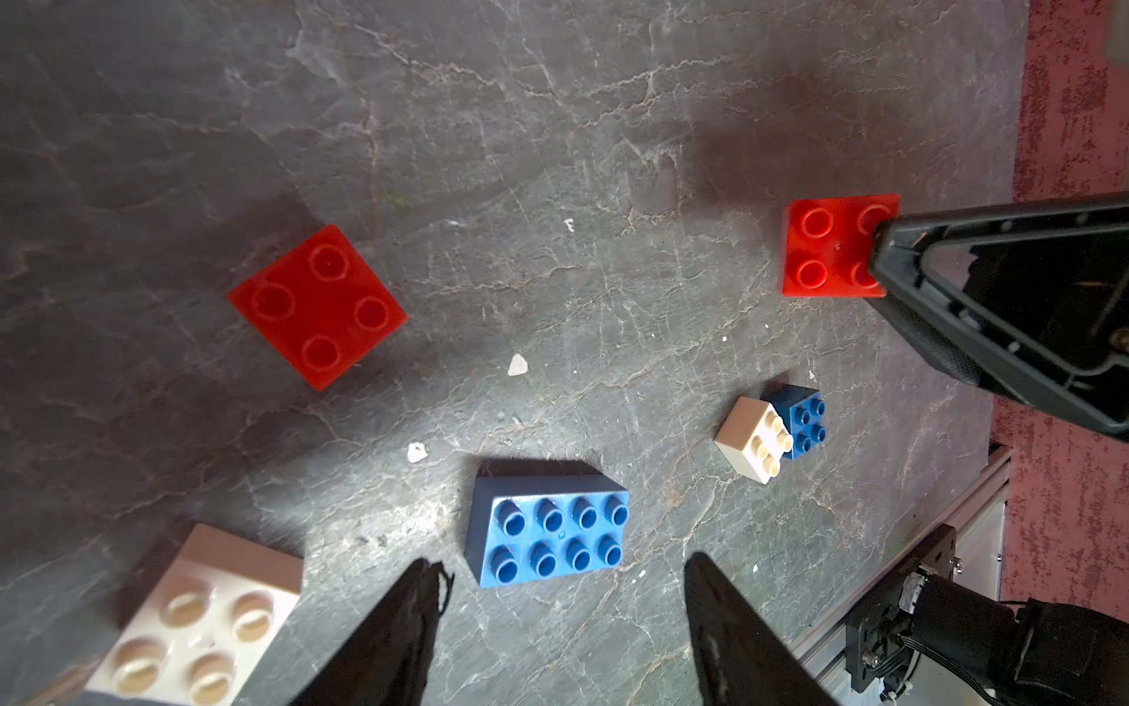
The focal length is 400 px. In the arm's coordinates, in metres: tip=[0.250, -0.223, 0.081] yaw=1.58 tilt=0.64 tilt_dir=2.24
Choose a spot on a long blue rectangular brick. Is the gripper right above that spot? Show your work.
Long blue rectangular brick: pixel (550, 532)
Going straight down, the gripper lands at: (473, 476)
Offset right in the image ~ 0.023 m
Offset up in the image ~ -0.018 m
Image right, in the arm's axes = (cos(yaw), sin(yaw)) = (cos(1.58), sin(1.58)) = (-0.009, 1.000)
Image up, in the arm's axes = (-sin(yaw), cos(yaw)) = (-1.000, -0.009)
Move = offset right * image right + offset up * image up = 0.023 * (-0.009, 1.000) + (-0.018) * (-1.000, -0.009) = (0.018, 0.023) m
Target = tip + move = (0.250, -0.223) + (0.018, 0.023) = (0.268, -0.200) m
Length of the move = sqrt(0.018**2 + 0.023**2) = 0.029 m
Lined up (within 0.02 m)? 0.029 >= 0.02, so no
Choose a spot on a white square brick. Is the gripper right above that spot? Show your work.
White square brick: pixel (196, 616)
Going straight down, the gripper lands at: (473, 476)
Offset right in the image ~ -0.077 m
Offset up in the image ~ -0.011 m
Image right, in the arm's axes = (cos(yaw), sin(yaw)) = (cos(1.58), sin(1.58)) = (-0.009, 1.000)
Image up, in the arm's axes = (-sin(yaw), cos(yaw)) = (-1.000, -0.009)
Move = offset right * image right + offset up * image up = -0.077 * (-0.009, 1.000) + (-0.011) * (-1.000, -0.009) = (0.012, -0.077) m
Target = tip + move = (0.250, -0.223) + (0.012, -0.077) = (0.262, -0.300) m
Length of the move = sqrt(0.012**2 + (-0.077)**2) = 0.078 m
Lined up (within 0.02 m)? 0.078 >= 0.02, so no
